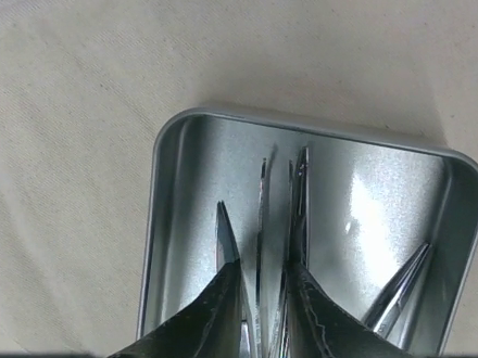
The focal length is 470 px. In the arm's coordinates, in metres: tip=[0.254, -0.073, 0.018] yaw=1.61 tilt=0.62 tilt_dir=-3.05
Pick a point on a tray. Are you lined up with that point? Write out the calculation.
Tray: pixel (168, 206)
Going straight down, the gripper lands at: (264, 261)
Error right in the picture ≈ -0.030 m
Error up in the picture ≈ 0.019 m
Picture right, in the arm's axes = (cos(yaw), sin(yaw)) = (cos(1.61), sin(1.61)) = (-0.039, 0.999)
Picture up, in the arm's axes = (-sin(yaw), cos(yaw)) = (-0.999, -0.039)
Move = error right × picture right + error up × picture up = -0.030 × (-0.039, 0.999) + 0.019 × (-0.999, -0.039) = (-0.018, -0.031) m
Goal = tip + move = (0.254, -0.073) + (-0.018, -0.031) = (0.236, -0.104) m
Length of the move = √((-0.018)² + (-0.031)²) = 0.036 m
Lined up (within 0.02 m)? 0.036 ≥ 0.02, so no
